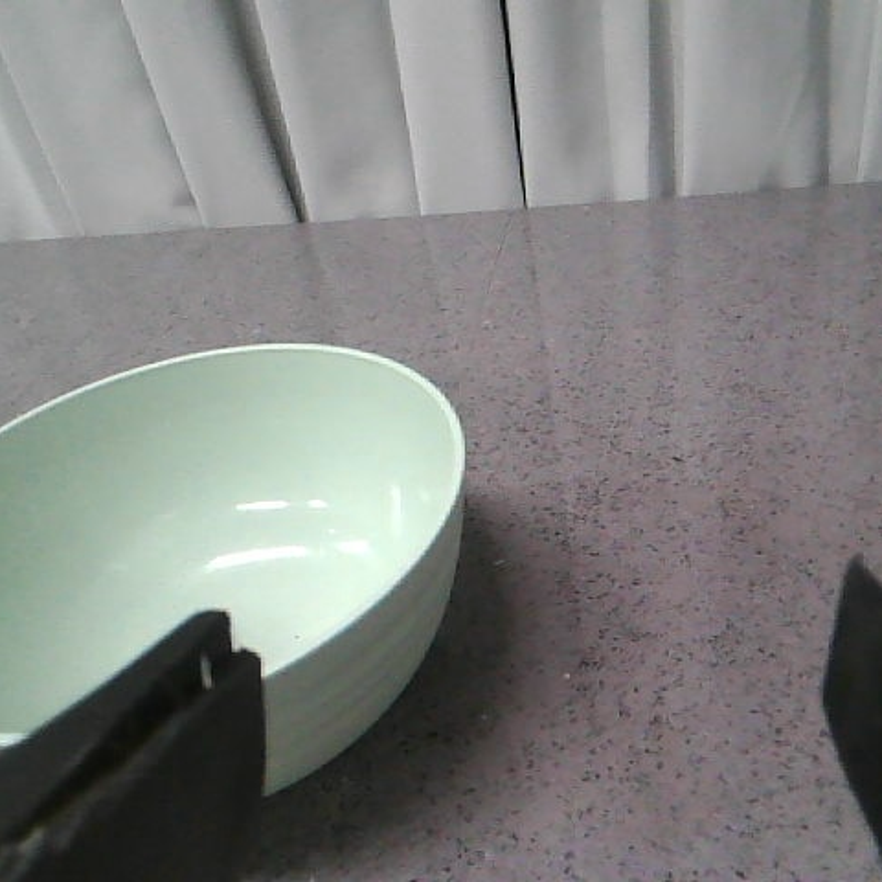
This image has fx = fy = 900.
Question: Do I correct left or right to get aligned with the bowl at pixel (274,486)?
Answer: left

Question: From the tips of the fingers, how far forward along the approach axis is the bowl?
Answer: approx. 0.272 m

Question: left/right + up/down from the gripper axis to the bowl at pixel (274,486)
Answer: left: 0.115 m and down: 0.100 m

